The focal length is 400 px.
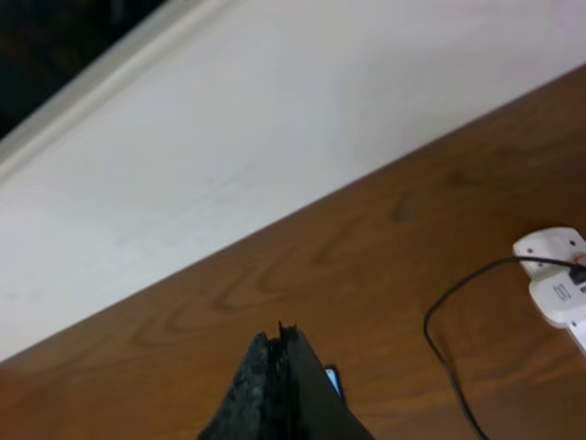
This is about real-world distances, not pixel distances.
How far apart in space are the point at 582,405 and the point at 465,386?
105 millimetres

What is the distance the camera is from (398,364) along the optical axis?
510 millimetres

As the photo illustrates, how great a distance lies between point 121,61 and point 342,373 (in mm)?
473

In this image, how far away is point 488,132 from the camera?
0.592 m

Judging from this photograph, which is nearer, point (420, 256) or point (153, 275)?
point (420, 256)

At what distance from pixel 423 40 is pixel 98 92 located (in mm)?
388

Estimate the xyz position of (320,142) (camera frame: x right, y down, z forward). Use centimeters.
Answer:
(3.9, -11.2, 57.7)

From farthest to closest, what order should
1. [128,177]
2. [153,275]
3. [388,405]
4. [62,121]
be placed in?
[153,275]
[128,177]
[388,405]
[62,121]

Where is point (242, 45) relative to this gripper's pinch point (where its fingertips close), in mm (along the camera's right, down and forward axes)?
(-49, -228, 341)

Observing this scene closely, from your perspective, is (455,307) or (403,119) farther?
(403,119)

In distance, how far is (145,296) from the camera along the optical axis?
2.574 feet

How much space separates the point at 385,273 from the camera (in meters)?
0.571

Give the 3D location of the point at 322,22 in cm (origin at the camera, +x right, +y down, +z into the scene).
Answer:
(3.2, -21.7, 43.6)

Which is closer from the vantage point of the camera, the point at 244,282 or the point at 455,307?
the point at 455,307

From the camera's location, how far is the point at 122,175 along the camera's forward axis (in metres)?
0.543

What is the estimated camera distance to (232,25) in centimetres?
41.5

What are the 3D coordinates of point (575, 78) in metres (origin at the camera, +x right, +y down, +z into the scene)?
(0.386, -0.194, 0.568)

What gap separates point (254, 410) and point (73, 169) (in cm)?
54.9

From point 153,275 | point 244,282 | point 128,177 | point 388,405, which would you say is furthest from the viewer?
point 153,275

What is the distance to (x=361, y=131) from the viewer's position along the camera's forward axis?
577mm

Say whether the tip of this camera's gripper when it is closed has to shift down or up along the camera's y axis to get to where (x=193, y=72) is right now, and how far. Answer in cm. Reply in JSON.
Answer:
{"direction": "up", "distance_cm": 20.4}

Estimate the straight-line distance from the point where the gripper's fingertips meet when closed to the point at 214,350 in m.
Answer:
0.596

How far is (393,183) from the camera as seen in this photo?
628 millimetres

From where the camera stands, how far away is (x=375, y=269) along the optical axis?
22.84 inches

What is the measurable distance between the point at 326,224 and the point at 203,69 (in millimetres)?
318

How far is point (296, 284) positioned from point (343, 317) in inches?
3.83

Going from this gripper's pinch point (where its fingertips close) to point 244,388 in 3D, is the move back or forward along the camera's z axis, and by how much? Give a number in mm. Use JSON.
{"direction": "back", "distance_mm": 28}
